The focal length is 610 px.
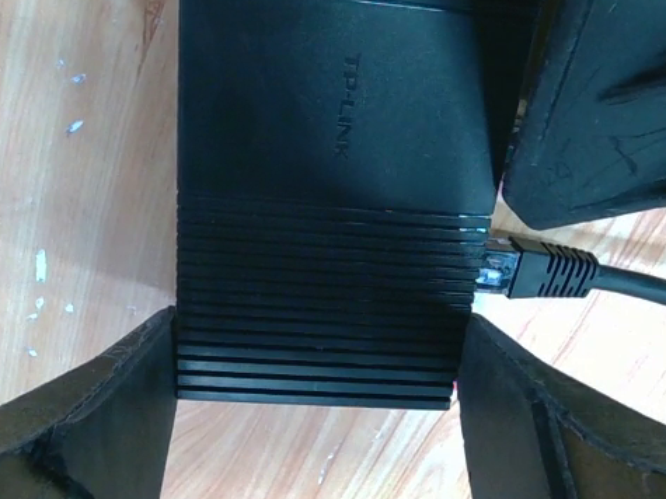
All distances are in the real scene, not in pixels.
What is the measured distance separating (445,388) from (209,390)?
0.054m

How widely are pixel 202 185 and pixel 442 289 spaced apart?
0.181 feet

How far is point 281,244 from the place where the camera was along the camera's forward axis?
0.410ft

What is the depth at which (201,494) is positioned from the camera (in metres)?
0.188

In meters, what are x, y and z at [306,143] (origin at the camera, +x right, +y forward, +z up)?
(-0.005, 0.117, 0.020)

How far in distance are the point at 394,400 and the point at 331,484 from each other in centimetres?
6.4

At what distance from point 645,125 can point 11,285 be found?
0.146 metres

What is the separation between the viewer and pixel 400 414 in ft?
0.593

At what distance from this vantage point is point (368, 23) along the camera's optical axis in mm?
109

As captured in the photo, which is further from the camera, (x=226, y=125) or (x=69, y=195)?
(x=69, y=195)

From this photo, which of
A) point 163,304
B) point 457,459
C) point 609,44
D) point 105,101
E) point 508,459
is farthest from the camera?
point 457,459

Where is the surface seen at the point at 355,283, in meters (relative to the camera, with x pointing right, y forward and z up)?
(0.005, 0.130, -0.007)

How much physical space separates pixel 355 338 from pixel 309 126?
1.90 inches

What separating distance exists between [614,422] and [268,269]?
0.071m

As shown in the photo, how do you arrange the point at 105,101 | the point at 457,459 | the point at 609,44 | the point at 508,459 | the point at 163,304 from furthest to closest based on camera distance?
the point at 457,459, the point at 163,304, the point at 105,101, the point at 508,459, the point at 609,44

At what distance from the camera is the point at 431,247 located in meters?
0.128

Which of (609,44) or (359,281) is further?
(359,281)

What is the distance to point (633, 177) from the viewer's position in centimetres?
10.5

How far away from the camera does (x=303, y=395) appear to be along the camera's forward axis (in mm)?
140

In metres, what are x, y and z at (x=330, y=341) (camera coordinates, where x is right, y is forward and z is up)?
(-0.001, 0.134, -0.020)

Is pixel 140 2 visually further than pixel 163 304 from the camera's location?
No

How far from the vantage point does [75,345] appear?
0.530 feet

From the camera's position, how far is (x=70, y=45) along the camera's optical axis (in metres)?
0.130
